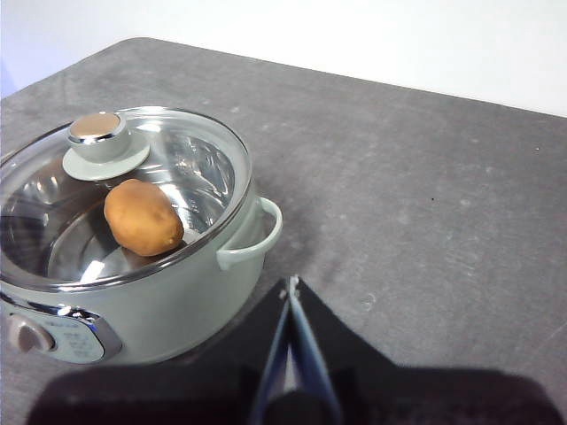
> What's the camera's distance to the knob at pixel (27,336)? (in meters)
It's 0.297 m away.
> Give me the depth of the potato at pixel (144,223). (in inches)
The depth is 14.6 in.
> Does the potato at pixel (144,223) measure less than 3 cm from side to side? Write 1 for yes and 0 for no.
0
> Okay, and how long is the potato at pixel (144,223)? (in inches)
Estimated 3.3 in.
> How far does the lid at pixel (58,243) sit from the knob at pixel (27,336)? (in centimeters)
approx 14.3 cm
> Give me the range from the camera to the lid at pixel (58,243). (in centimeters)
41.9 cm.
